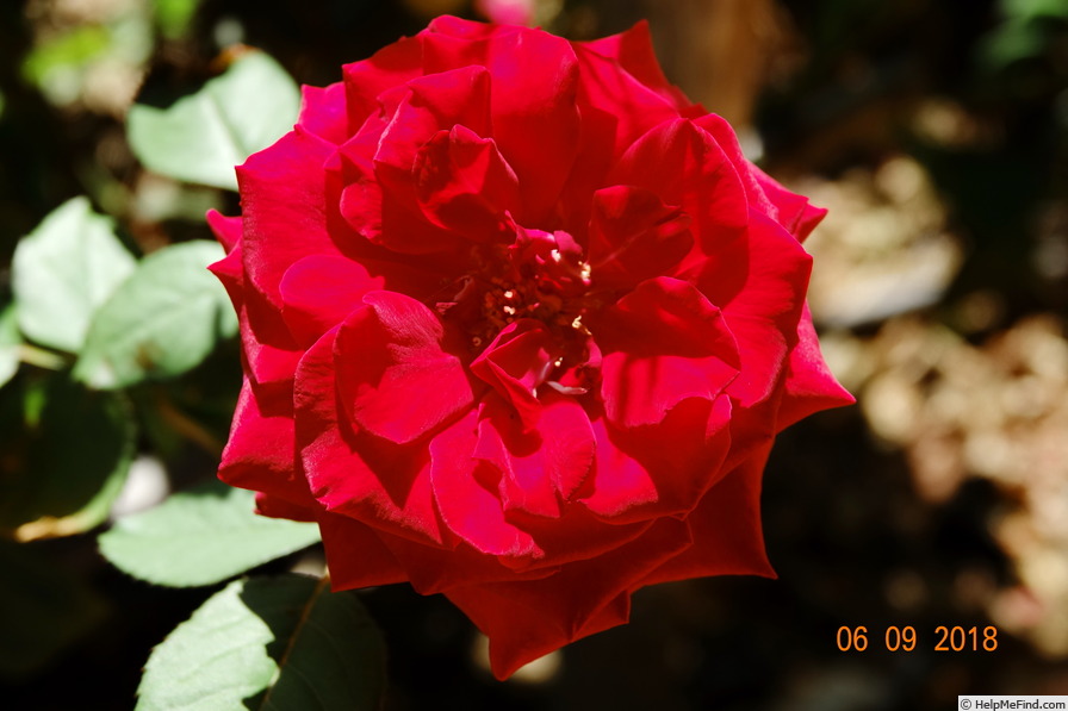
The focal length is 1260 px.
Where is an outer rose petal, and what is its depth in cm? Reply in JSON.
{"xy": [565, 599], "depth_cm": 16.9}
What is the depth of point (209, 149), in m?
0.235
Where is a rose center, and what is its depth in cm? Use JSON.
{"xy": [526, 292], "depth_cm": 18.6}
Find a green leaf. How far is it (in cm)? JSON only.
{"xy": [200, 538], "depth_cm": 21.1}
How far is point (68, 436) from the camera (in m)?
0.226
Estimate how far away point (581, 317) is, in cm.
18.8
